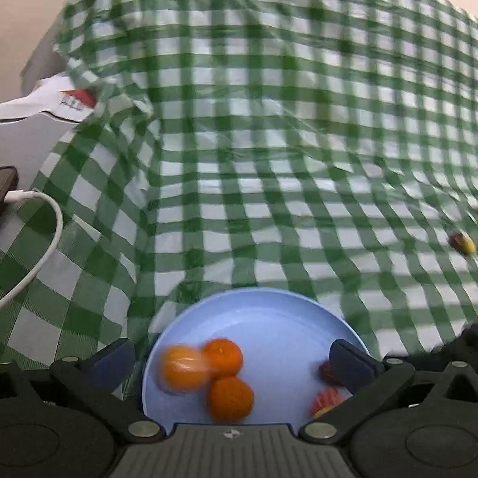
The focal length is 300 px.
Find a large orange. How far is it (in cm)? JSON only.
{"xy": [183, 364], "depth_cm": 22.6}
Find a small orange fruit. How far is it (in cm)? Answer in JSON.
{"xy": [230, 397], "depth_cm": 21.6}
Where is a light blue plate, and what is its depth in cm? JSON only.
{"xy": [284, 333], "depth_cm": 28.1}
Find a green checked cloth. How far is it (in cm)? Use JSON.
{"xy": [311, 147], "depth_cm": 49.8}
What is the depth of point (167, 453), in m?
0.052
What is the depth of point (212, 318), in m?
0.281
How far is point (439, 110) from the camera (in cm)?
48.3
